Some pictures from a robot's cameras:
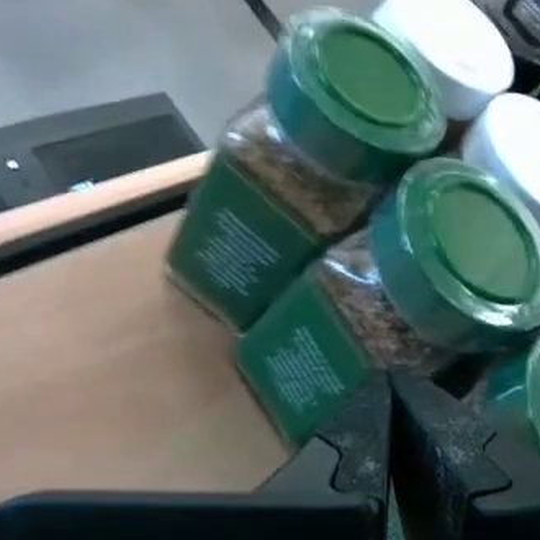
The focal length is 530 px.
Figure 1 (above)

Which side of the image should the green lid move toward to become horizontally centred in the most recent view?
Left.

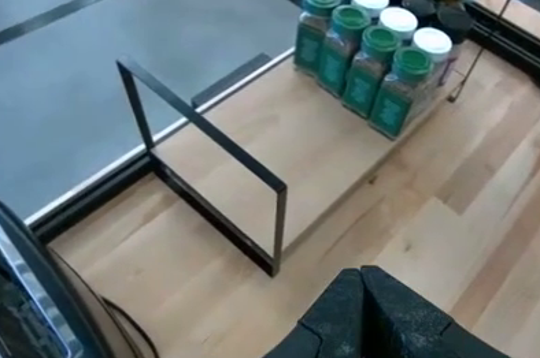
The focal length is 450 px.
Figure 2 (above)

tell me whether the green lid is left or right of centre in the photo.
Right.

